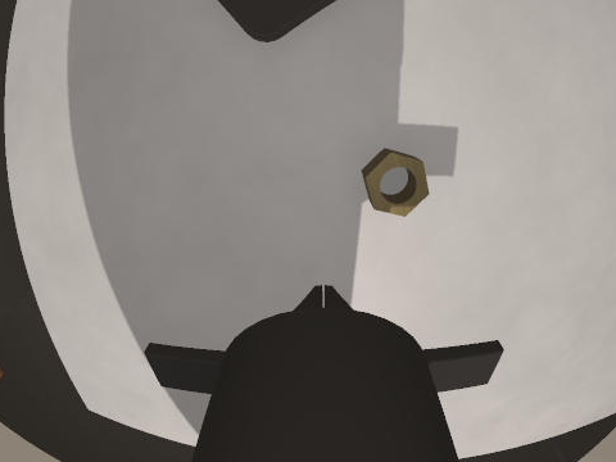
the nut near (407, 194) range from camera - 5.2 in
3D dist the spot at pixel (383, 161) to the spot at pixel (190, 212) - 3.8 in
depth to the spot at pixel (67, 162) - 5.4 in
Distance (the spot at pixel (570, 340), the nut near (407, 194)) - 8.7 in
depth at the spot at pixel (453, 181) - 5.4 in
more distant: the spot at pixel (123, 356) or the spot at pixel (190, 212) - the spot at pixel (123, 356)
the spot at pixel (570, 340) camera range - 7.2 in
